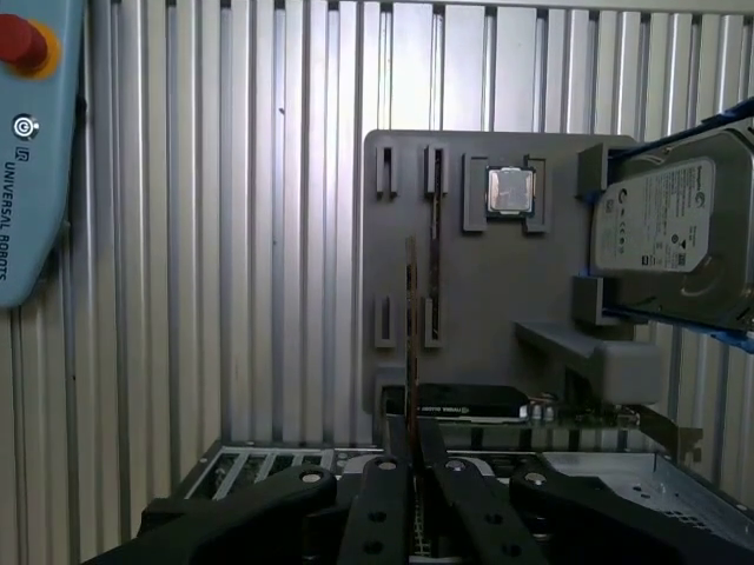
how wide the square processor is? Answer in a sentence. To grasp the square processor, the gripper must open about 3.4 cm.
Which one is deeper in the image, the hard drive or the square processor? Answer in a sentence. Given the square processor and the hard drive, the farther one from the lens is the square processor.
